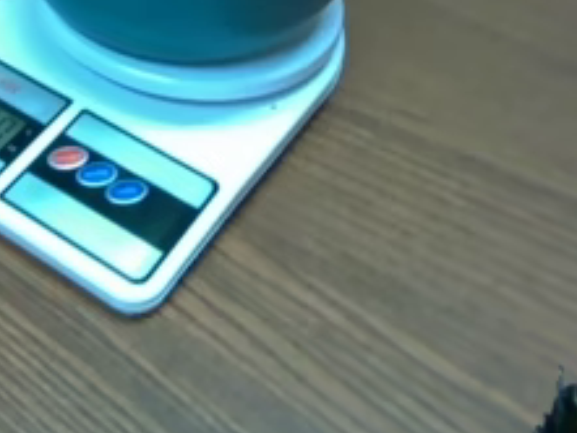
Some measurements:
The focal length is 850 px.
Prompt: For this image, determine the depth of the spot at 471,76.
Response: 44.9cm.

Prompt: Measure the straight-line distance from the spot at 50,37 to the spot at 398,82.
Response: 17.4cm.

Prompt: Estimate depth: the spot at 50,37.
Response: 36.3cm.

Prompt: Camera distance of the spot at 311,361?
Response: 31.7cm.

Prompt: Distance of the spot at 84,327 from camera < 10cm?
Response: No.

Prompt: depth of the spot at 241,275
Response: 33.5cm.

